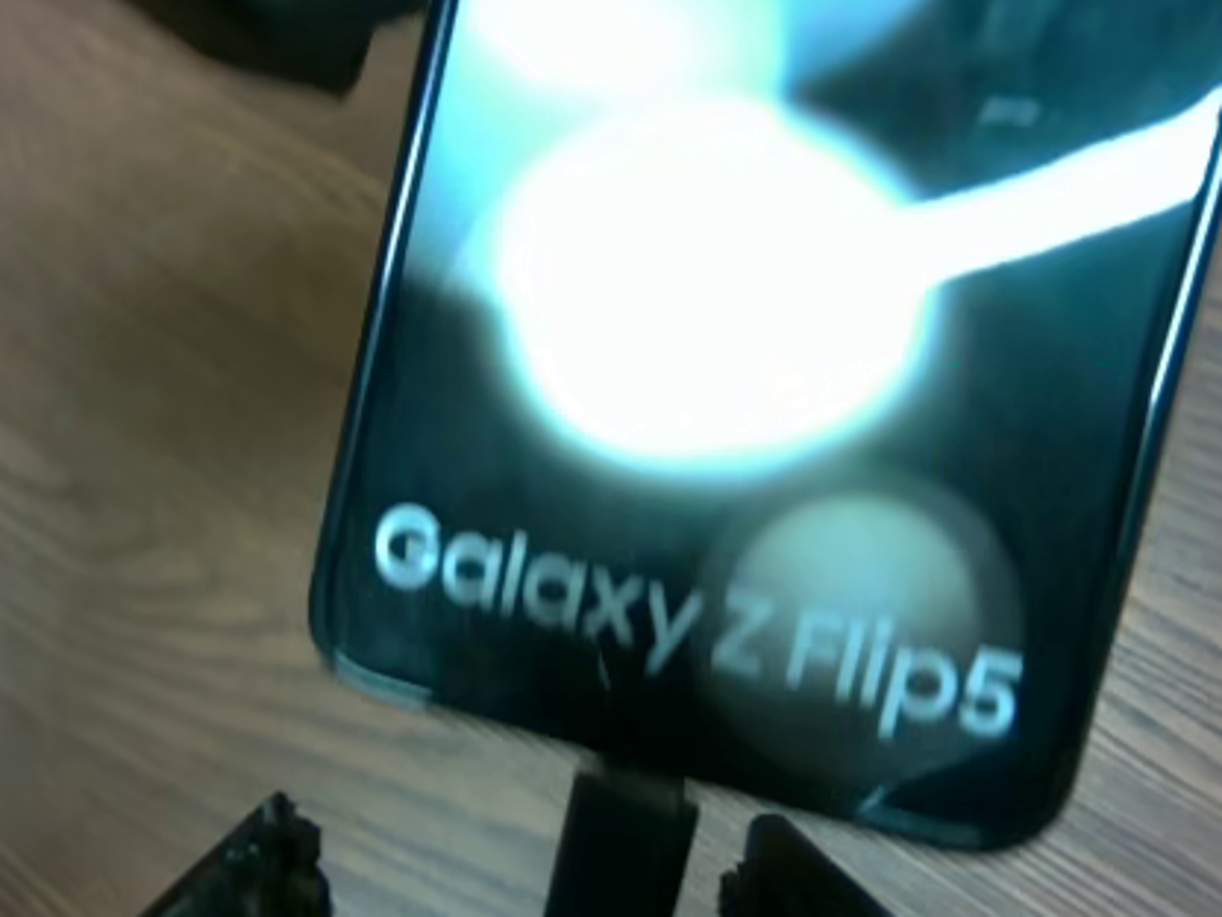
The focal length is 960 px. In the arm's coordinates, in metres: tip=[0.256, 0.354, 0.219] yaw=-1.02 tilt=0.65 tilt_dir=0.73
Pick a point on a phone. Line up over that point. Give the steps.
Phone: at (800, 218)
Going straight down, the gripper lands at: (634, 758)
Error right in the picture ≈ 0.025 m
Error up in the picture ≈ 0.056 m
Picture right, in the arm's axes = (cos(yaw), sin(yaw)) = (cos(-1.02), sin(-1.02)) = (0.523, -0.852)
Picture up, in the arm's axes = (-sin(yaw), cos(yaw)) = (0.852, 0.523)
Move = error right × picture right + error up × picture up = 0.025 × (0.523, -0.852) + 0.056 × (0.852, 0.523) = (0.061, 0.008) m
Target = tip + move = (0.256, 0.354) + (0.061, 0.008) = (0.317, 0.362) m
Length of the move = √(0.061² + 0.008²) = 0.062 m
Lined up already (within 0.02 m)? 0.062 ≥ 0.02, so no
